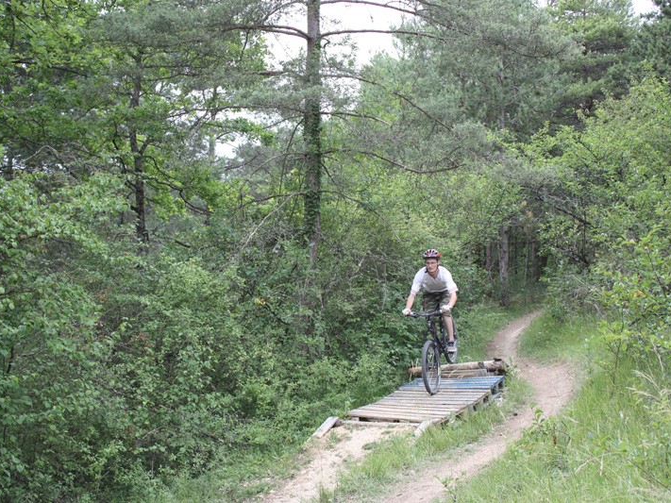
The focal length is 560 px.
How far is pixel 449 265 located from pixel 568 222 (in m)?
3.42

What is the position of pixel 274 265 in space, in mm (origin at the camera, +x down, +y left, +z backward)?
(277, 1207, -11011)

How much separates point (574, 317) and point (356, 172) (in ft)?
19.0

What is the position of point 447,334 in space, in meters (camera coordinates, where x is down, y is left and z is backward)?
(1.32, -1.78, -8.96)

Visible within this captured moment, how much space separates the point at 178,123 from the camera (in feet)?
40.3

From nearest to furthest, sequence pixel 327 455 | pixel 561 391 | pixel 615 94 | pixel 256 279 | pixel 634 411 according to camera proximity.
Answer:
pixel 634 411
pixel 327 455
pixel 561 391
pixel 256 279
pixel 615 94

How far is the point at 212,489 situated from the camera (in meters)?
6.54

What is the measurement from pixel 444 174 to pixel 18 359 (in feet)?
26.9

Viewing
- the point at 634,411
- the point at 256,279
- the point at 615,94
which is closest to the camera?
the point at 634,411

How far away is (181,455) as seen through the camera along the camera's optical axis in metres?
7.38

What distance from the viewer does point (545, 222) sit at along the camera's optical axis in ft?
53.2

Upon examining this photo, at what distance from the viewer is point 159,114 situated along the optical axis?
12270 millimetres

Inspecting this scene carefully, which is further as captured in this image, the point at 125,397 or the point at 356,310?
the point at 356,310

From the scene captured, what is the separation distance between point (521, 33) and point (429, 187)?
326cm

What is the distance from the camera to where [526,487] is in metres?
4.21

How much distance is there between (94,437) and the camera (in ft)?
23.1

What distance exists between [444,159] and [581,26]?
60.5ft

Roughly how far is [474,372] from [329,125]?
6065 millimetres

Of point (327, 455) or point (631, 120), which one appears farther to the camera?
point (631, 120)

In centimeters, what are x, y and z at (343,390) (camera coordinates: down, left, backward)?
(237, -14, -961)

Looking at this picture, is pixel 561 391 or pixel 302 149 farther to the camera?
pixel 302 149

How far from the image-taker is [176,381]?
8184 millimetres

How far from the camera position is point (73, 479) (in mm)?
6805
